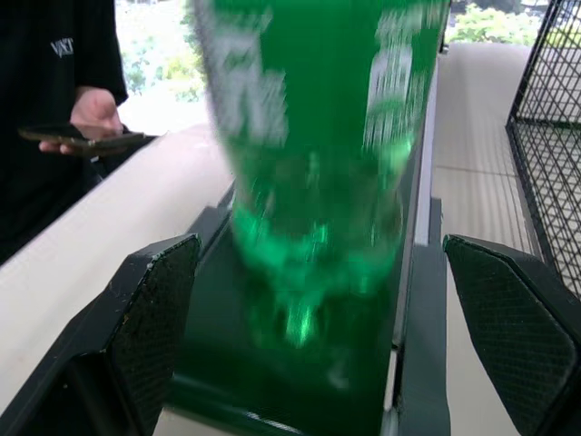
| camera-to-pixel (401, 408) distance | 10.4 centimeters |
| Euclidean distance pixel (62, 242) to pixel (483, 343) | 29.1 centimeters |
| how much farther pixel (491, 125) is than pixel (483, 343) | 29.6 centimeters |
| pixel (172, 303) distance from viewpoint | 7.9 centimeters |
| distance camera to pixel (513, 166) | 32.2 centimeters |
| direct distance pixel (513, 166)–pixel (516, 401) | 31.1 centimeters |
| pixel (516, 401) depth from viewpoint | 6.8 centimeters |
| pixel (62, 242) observed depth | 27.2 centimeters |
